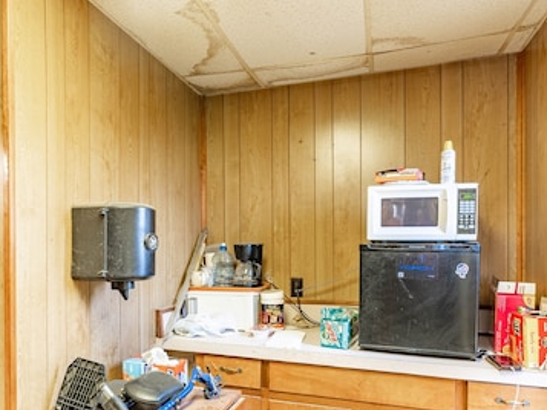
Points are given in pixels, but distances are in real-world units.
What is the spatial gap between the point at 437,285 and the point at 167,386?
1259 mm

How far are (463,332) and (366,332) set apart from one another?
0.40 metres

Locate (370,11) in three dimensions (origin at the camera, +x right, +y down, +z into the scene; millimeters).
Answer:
(400, -831, 2070)

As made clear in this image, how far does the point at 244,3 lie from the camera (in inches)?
76.1

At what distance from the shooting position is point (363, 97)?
9.30ft

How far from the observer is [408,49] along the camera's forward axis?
8.17 ft

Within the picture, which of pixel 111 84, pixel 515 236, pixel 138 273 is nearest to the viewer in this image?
pixel 138 273

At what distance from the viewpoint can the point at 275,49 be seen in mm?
2398

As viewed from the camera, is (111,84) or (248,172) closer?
(111,84)

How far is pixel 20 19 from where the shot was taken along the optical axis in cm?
142

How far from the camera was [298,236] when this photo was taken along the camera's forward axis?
2837 millimetres

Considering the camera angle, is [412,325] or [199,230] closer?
[412,325]

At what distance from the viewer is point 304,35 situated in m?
2.26

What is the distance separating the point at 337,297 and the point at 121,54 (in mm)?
1840

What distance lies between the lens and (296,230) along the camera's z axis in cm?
284

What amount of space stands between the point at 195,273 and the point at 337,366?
1.04 metres

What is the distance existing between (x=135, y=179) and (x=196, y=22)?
783 mm

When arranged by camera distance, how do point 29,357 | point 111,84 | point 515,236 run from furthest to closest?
1. point 515,236
2. point 111,84
3. point 29,357

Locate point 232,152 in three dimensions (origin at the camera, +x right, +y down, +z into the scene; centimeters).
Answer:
(-30, -35, 298)

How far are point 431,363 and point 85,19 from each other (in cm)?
208

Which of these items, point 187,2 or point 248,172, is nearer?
point 187,2

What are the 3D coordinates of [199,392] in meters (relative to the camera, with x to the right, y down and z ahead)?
(-0.32, 0.81, 1.76)

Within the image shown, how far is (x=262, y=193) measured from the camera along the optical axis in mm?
2910
